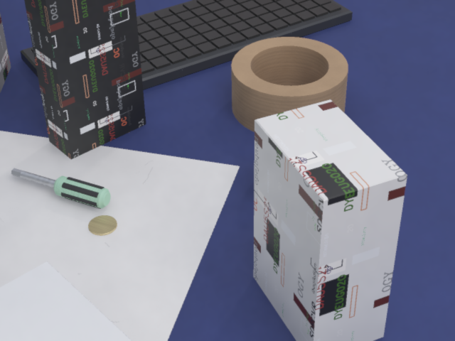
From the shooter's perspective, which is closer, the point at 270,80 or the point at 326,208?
the point at 326,208

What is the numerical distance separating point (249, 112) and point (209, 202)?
118 mm

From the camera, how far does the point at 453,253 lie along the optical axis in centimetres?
67.1

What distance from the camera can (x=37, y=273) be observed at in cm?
55.5

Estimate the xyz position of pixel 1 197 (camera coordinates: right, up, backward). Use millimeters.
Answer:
(-198, -23, -735)

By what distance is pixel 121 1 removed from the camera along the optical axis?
0.730 meters

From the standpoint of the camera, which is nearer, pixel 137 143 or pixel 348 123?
pixel 348 123

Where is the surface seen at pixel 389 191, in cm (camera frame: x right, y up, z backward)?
(9.9, -1.3, -51.4)

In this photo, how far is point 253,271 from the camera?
65.8 cm

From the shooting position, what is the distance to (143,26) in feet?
3.105

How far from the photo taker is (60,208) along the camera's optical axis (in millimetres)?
721

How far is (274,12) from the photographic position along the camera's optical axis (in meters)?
0.969

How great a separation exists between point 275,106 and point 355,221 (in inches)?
11.01

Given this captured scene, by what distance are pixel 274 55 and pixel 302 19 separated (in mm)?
128

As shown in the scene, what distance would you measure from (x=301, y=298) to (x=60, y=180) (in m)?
0.260

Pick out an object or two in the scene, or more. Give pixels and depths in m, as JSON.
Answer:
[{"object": "screwdriver", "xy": [71, 188], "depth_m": 0.716}, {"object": "coin", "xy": [102, 225], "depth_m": 0.700}]

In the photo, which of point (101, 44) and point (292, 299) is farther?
point (101, 44)

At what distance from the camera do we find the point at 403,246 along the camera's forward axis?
67.9 centimetres
